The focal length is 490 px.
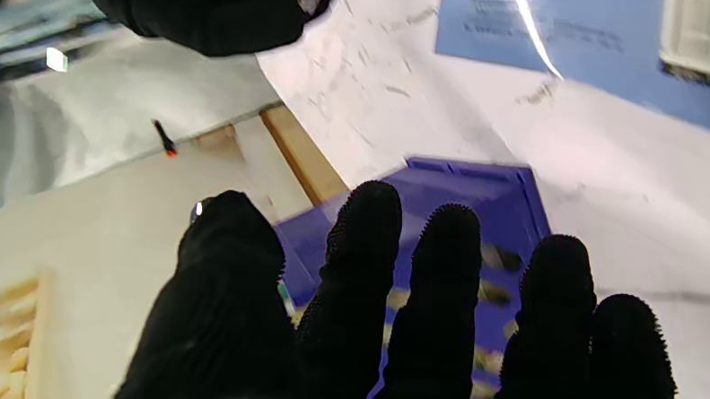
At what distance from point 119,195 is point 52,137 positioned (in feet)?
5.854

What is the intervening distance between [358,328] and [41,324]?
94.9 centimetres

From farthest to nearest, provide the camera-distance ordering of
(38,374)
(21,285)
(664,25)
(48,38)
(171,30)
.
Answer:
(48,38), (21,285), (38,374), (171,30), (664,25)

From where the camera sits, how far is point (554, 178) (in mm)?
214

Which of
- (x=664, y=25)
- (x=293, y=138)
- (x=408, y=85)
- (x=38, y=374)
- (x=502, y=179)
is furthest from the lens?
(x=293, y=138)

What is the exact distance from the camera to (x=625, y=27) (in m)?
0.143

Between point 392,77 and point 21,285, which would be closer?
point 392,77

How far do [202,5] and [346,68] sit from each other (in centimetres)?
24.8

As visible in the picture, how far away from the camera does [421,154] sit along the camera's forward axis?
0.363 metres

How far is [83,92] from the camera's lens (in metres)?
2.869

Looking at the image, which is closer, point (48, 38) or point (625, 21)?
point (625, 21)

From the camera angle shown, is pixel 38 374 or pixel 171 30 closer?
pixel 171 30

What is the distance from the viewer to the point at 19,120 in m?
2.777

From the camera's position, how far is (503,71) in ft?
0.706

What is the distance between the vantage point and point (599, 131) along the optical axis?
0.569 ft

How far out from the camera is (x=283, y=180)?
107.0 cm

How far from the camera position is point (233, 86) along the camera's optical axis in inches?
99.49

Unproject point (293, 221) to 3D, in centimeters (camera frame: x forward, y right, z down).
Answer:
(35.7, -4.2, 1.5)

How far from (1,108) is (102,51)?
62.8 centimetres

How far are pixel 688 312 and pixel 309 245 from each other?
18.6 cm

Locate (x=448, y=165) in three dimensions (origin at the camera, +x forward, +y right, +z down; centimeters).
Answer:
(31.3, 6.1, -2.2)

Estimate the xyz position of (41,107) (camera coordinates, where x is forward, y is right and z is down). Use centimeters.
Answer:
(284.6, -166.3, -49.5)

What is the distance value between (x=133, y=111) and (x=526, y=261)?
8.746 ft
